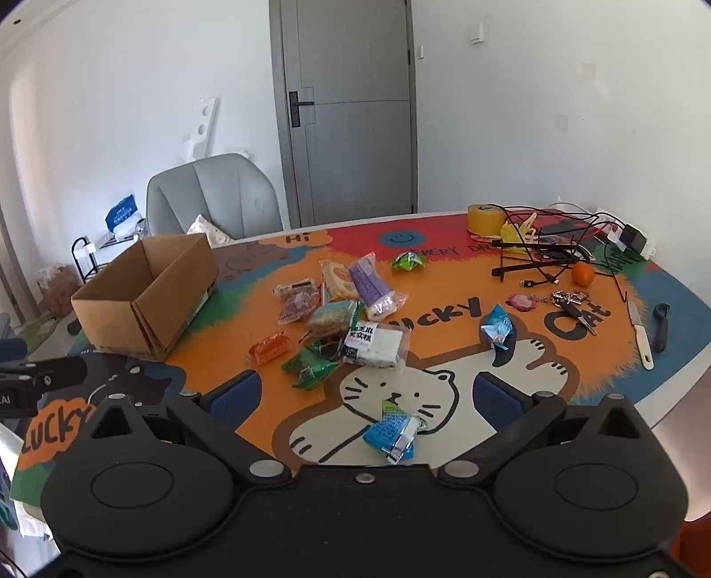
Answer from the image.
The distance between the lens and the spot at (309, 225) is 2127mm.
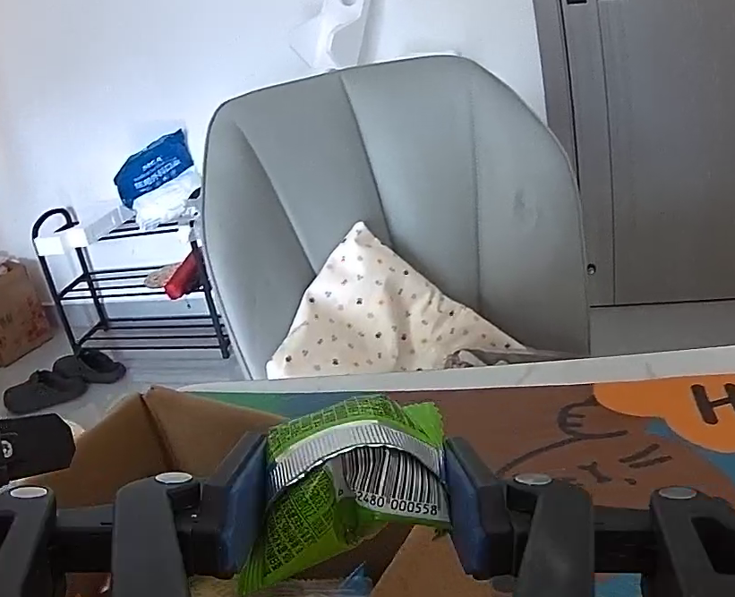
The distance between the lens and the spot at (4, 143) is 2075mm.
